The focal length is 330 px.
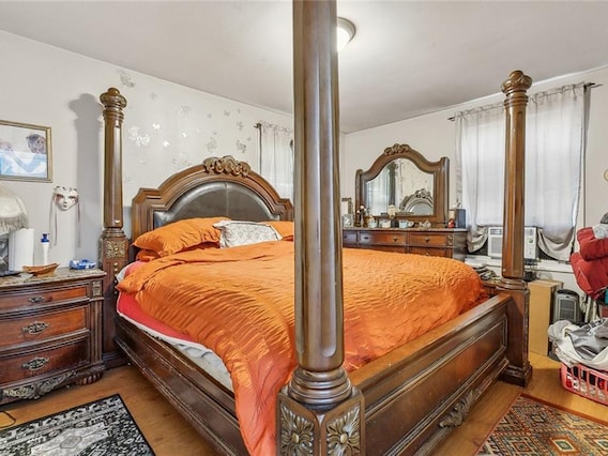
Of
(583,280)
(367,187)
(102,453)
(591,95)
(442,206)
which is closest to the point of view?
(102,453)

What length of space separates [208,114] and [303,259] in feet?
9.63

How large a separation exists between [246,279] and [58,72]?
230 cm

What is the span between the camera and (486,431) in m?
1.64

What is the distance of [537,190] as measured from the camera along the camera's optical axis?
3.13 metres

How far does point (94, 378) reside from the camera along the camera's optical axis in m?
2.24

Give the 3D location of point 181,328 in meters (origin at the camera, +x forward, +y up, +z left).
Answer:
(1.49, -0.45, 0.55)

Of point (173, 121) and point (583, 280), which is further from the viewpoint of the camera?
point (173, 121)

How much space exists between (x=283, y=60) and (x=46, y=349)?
8.61ft

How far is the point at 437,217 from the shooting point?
392 cm

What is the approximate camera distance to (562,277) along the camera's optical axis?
9.92ft

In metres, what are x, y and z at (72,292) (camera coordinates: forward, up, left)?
(2.17, -0.42, 1.52)

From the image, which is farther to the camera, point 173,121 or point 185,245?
point 173,121

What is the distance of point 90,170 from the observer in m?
2.66

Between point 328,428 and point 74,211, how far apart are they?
2622mm

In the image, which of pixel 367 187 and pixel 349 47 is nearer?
pixel 349 47

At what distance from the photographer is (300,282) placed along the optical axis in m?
0.89

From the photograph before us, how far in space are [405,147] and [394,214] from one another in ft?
2.87

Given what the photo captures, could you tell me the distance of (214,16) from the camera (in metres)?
2.09

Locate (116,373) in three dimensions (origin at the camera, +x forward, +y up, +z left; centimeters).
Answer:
(240, -105, 136)

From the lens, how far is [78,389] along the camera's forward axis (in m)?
2.16

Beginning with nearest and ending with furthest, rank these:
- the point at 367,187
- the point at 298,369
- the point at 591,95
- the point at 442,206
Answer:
the point at 298,369, the point at 591,95, the point at 442,206, the point at 367,187

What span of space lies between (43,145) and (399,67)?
286 cm
